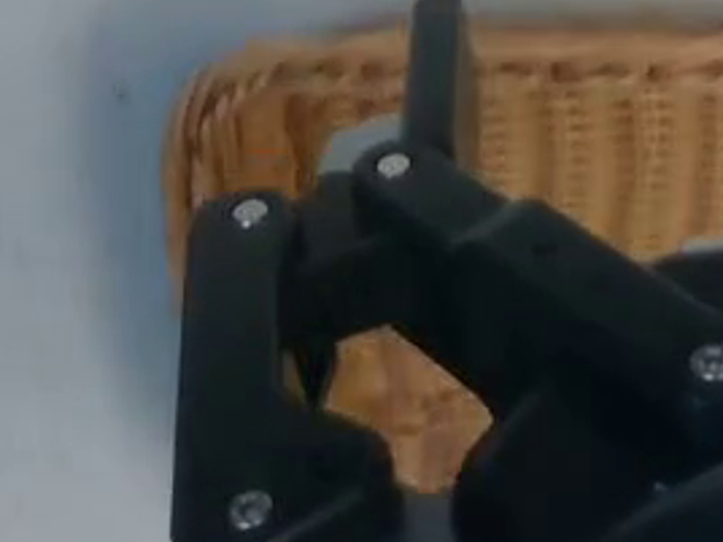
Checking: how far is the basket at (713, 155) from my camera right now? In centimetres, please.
approximately 48.5 cm
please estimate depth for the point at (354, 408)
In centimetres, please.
approximately 54.8 cm
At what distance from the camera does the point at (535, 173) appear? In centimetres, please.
approximately 48.9 cm
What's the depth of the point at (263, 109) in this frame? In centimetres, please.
approximately 45.1 cm
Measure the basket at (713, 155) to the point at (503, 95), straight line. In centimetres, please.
approximately 6.7 cm
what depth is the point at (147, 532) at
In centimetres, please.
approximately 60.7 cm
